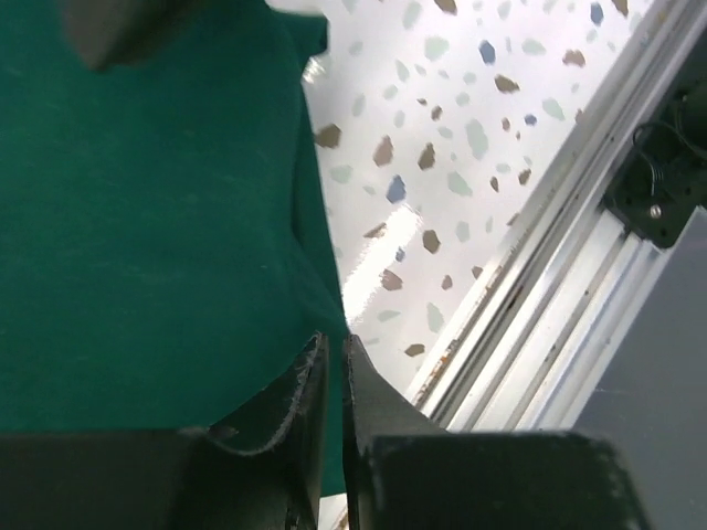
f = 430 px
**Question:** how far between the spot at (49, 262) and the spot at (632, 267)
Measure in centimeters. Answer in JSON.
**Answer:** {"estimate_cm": 38.0}

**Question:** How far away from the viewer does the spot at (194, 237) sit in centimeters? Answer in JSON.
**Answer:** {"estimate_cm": 20.0}

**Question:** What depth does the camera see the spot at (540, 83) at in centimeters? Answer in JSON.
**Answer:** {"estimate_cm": 31.5}

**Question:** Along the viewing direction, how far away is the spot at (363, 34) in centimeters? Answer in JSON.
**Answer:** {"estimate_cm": 28.2}

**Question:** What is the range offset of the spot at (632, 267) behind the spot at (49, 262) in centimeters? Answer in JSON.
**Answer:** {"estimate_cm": 15.0}

